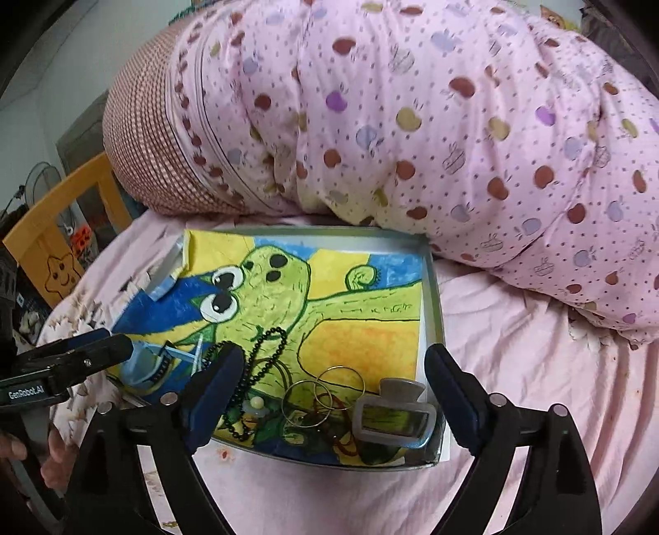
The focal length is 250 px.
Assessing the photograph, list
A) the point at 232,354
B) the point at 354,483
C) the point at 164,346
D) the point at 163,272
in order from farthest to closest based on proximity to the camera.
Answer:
the point at 163,272
the point at 164,346
the point at 354,483
the point at 232,354

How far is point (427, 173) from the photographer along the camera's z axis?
0.184 metres

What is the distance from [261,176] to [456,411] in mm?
300

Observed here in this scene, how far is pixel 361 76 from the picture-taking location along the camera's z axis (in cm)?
15.2

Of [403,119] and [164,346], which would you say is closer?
[403,119]

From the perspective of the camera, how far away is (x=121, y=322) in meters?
0.230

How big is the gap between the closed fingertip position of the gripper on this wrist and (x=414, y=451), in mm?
105

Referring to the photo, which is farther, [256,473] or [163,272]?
[163,272]

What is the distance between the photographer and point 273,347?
0.243m

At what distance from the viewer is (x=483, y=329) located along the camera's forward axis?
23.0 cm

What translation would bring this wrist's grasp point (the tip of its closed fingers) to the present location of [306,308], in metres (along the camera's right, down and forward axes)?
(-0.029, -0.003, 0.142)

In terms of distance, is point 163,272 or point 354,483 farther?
point 163,272

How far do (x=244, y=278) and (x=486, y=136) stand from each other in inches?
11.94

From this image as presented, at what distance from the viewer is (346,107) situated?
17.2 centimetres

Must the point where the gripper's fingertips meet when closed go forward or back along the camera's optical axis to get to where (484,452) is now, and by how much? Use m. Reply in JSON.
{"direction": "back", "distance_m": 0.082}

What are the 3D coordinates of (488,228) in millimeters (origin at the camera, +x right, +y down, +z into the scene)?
(140, -44, 193)

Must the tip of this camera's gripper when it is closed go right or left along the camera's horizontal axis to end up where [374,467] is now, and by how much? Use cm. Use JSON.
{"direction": "right", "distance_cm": 2.8}

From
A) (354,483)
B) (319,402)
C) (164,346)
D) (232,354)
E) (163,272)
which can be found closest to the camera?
(232,354)

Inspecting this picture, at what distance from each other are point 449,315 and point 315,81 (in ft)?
0.863

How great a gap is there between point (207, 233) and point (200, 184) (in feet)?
0.239

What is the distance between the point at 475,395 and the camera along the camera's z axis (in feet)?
0.231

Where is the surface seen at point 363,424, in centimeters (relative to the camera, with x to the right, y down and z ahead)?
(2.3, 10.7, 16.2)

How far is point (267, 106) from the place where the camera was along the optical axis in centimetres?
19.6

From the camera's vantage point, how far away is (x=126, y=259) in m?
0.375

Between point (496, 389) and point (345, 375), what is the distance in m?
0.145

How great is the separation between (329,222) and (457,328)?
21.1cm

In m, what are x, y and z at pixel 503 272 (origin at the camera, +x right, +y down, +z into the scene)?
(0.191, -0.006, 0.235)
